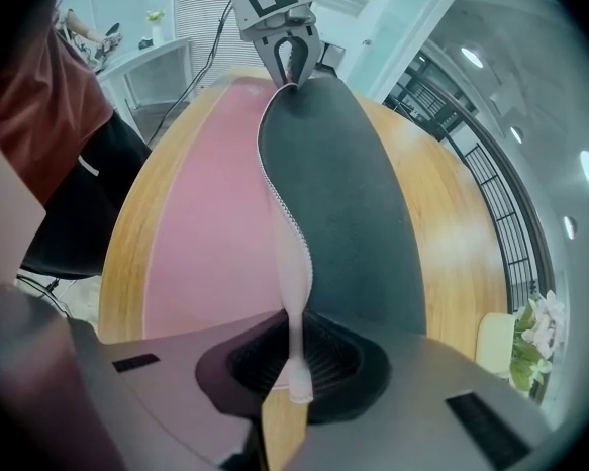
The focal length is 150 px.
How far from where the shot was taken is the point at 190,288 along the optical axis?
121 millimetres

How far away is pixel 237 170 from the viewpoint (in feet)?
0.523

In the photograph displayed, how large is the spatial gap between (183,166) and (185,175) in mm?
17

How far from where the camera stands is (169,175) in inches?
6.04

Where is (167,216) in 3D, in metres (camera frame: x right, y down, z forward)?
(-0.139, -0.020, 0.139)

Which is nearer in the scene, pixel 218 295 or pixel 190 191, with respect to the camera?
pixel 218 295

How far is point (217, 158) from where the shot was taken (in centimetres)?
16.2

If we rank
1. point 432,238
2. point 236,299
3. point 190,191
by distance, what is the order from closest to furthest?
point 236,299
point 190,191
point 432,238

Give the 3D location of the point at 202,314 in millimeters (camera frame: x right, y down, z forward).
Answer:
(-83, 72, 117)

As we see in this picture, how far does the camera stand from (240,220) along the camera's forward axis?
143mm

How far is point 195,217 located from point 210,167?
6.5 centimetres

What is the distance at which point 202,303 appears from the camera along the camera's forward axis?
11.9 centimetres

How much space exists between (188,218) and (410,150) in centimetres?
48.1

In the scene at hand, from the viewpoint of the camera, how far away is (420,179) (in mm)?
262

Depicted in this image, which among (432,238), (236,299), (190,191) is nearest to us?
(236,299)

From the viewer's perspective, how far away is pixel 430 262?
0.191 m

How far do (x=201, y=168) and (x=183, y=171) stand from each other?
0.084 ft

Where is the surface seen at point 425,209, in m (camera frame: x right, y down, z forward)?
(0.245, -0.048, 0.230)

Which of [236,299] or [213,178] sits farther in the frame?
[213,178]

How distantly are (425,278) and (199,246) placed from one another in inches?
11.56

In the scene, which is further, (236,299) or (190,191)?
(190,191)

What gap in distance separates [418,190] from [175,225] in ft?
1.289

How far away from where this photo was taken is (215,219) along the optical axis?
141mm
